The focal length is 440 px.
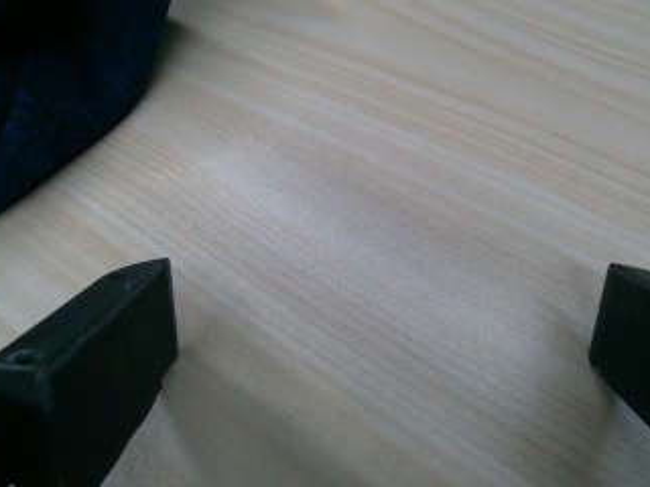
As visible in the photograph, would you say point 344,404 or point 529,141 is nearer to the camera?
point 344,404

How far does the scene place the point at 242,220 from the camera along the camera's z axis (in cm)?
11.5

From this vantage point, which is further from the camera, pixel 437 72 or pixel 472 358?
pixel 437 72

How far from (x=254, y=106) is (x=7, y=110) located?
6.4 cm

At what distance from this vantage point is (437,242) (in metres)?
0.11

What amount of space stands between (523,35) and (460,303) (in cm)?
10.0

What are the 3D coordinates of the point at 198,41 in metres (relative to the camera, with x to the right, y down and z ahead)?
(-0.042, -0.067, 0.148)

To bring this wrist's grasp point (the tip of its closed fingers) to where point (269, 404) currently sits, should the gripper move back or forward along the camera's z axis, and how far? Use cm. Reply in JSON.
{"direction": "back", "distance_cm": 1.8}

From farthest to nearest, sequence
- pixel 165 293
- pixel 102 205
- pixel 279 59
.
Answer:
pixel 279 59, pixel 102 205, pixel 165 293

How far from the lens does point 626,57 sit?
13.9 cm

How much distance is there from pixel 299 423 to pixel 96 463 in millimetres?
43

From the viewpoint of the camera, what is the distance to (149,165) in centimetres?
12.4

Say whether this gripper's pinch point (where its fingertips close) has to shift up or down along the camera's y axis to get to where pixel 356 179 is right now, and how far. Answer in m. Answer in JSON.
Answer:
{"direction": "up", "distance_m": 0.024}

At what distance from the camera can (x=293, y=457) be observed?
0.09 meters

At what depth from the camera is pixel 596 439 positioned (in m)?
0.09

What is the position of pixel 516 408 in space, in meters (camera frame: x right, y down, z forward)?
(0.041, 0.035, 0.092)

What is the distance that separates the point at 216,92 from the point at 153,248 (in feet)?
0.18

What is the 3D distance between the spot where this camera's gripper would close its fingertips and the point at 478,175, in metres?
0.04

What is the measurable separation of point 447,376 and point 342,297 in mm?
29

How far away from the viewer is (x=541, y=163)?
0.12 m

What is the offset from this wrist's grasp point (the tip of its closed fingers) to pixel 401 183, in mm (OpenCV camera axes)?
(8, -23, 7)

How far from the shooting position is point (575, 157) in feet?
0.40

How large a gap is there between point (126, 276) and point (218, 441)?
4.1 centimetres

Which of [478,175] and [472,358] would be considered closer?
[472,358]

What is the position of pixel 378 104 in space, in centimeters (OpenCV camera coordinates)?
(1.6, -4.2, 13.2)

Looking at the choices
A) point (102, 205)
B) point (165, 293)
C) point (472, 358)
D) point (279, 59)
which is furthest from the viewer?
point (279, 59)

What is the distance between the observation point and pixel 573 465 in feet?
0.28
